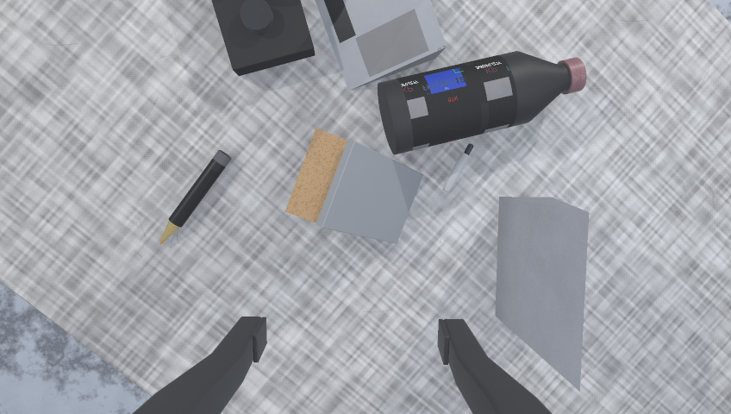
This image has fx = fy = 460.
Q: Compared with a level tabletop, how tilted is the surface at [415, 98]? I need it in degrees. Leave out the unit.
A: 16
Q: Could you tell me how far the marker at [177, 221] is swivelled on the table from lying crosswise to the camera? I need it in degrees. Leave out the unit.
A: 53
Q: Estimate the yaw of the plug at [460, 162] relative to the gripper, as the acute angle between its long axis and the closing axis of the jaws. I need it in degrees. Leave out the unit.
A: 62
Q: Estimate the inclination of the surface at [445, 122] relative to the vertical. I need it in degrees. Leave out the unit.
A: 60
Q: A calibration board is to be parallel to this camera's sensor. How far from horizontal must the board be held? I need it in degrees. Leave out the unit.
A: 7
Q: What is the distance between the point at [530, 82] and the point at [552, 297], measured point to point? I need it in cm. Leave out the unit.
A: 17
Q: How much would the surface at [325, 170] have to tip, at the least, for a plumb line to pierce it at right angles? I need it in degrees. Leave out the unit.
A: 0
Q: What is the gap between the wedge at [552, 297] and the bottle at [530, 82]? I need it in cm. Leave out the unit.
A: 6
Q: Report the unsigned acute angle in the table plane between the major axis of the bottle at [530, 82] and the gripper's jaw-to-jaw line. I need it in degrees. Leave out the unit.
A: 14
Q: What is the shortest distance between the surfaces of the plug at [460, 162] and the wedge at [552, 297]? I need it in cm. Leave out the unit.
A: 5
